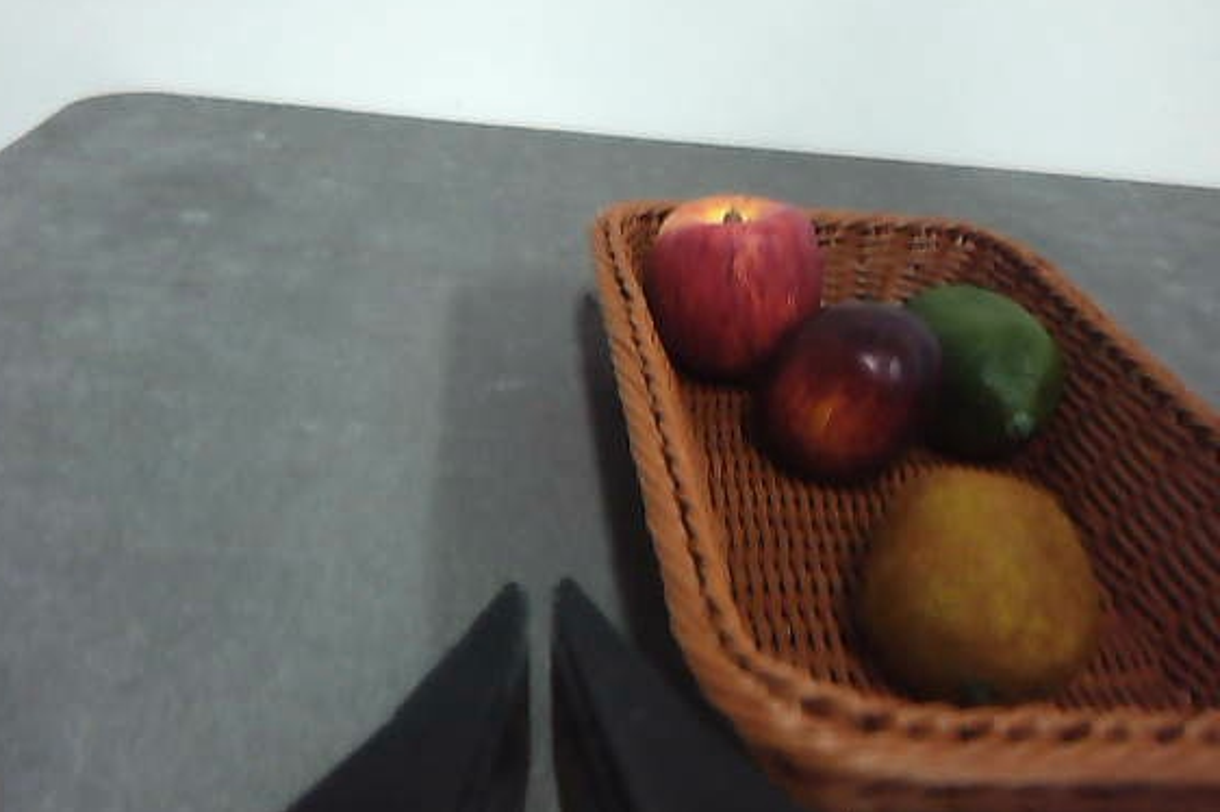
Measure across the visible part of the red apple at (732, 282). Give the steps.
True size ~ 6.8 cm
Edges: (732, 207), (732, 378)
Apparent size = 378 - 207 = 171 px
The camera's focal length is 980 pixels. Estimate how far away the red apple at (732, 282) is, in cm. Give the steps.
Distance = focal length * true size / apparent size = 980 * 6.8 / 171 = 39.0 cm
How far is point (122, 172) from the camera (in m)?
0.570
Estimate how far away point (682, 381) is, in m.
0.406
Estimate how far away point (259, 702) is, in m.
0.262
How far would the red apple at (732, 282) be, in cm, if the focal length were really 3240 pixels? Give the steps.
Distance = focal length * true size / apparent size = 3240 * 6.8 / 171 = 128.8 cm
